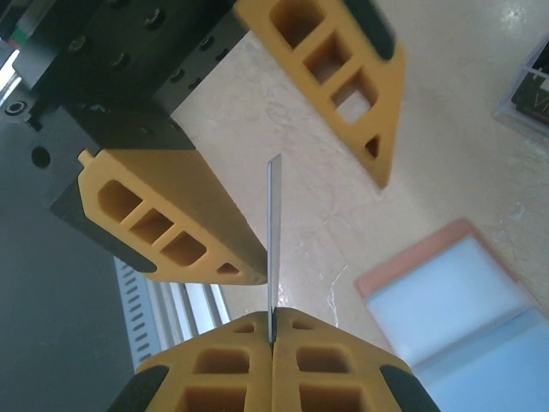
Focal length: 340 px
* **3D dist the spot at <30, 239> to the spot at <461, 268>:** 22.6 inches
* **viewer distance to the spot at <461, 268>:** 10.0 inches
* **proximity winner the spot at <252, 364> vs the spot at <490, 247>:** the spot at <252, 364>
